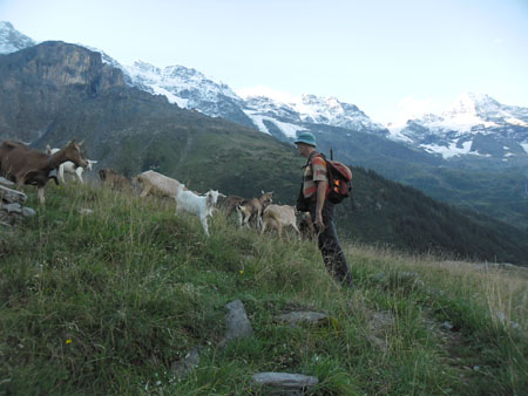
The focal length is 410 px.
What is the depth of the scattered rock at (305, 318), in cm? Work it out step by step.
Edge pixels: (276, 317), (327, 317)
Physical size: about 40.1 cm
Apparent size = 327 - 276 = 51 px
Distance = focal length * physical size / apparent size = 410 * 40.1 / 51 = 322.4 cm
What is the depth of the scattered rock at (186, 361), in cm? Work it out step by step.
Edge pixels: (172, 375), (199, 353)
Physical size: about 20.3 cm
Apparent size = sqrt((199 - 172)^2 + (375 - 353)^2) = 35 px
Distance = focal length * physical size / apparent size = 410 * 20.3 / 35 = 237.8 cm
